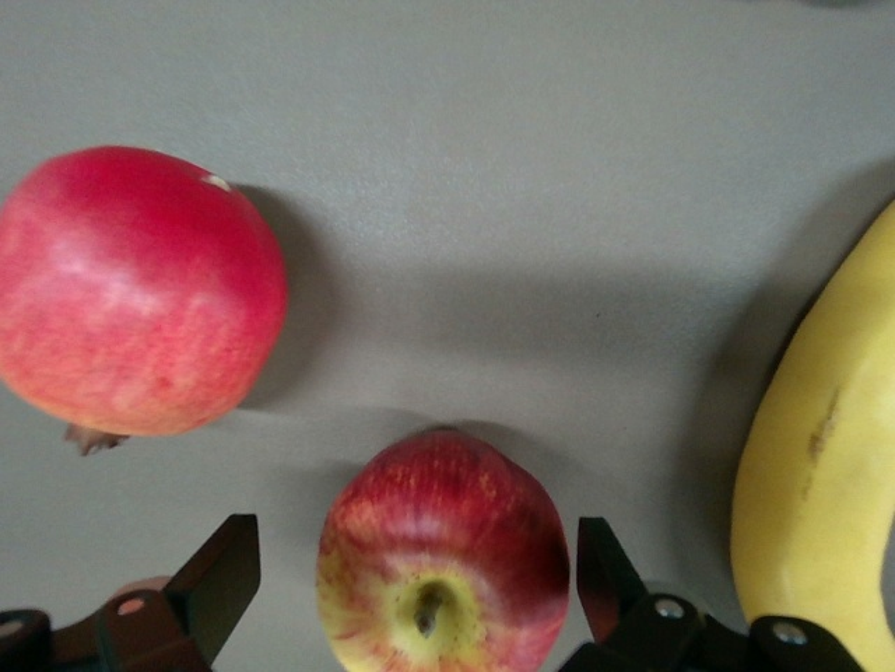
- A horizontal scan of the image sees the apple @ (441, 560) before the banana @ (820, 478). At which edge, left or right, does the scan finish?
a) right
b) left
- a
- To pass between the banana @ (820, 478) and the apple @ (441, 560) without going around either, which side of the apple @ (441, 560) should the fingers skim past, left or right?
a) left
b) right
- b
